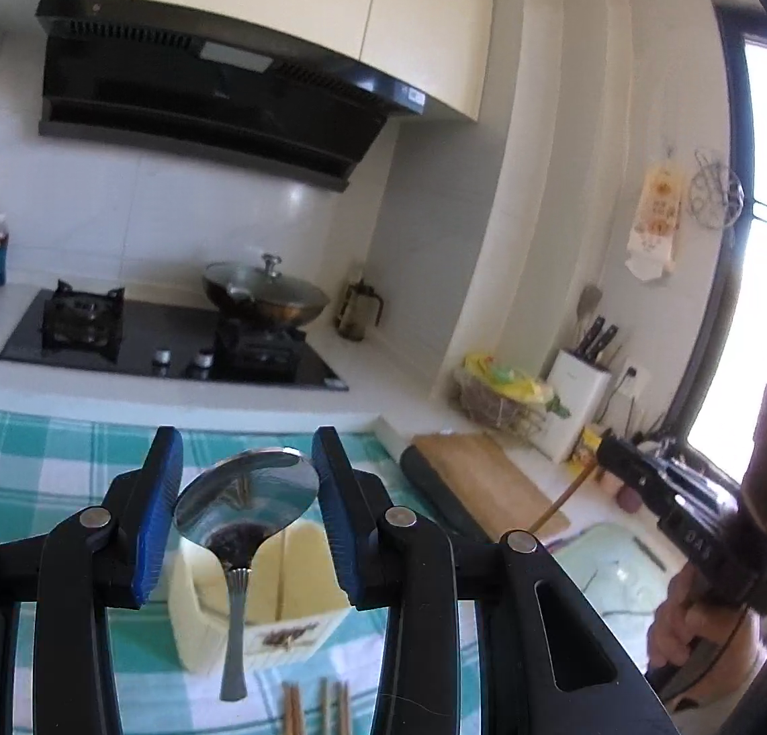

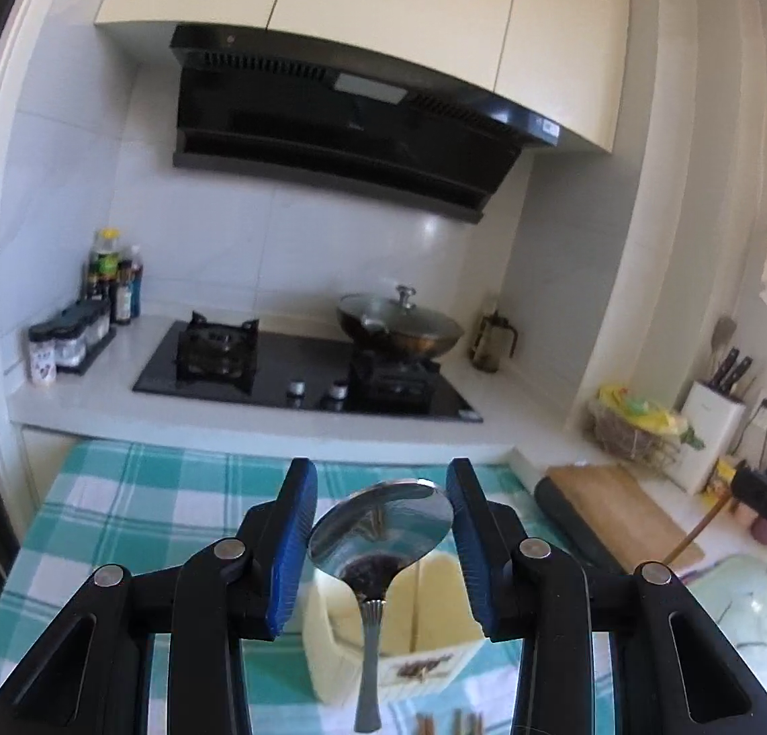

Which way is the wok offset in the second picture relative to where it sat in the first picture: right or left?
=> right
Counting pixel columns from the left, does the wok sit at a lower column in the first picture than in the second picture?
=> yes
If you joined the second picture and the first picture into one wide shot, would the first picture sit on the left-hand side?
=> no
